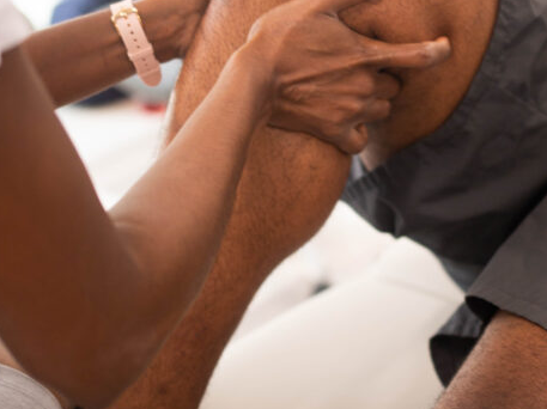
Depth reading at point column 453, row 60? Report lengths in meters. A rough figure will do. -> 0.97
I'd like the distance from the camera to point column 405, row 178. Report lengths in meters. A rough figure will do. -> 1.02
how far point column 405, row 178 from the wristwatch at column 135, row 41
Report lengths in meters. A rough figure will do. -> 0.23
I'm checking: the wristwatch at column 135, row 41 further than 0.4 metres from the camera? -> Yes
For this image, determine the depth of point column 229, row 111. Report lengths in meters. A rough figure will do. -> 0.83
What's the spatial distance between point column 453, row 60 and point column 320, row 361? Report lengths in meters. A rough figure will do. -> 0.30
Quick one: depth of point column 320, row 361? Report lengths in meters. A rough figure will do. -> 1.14
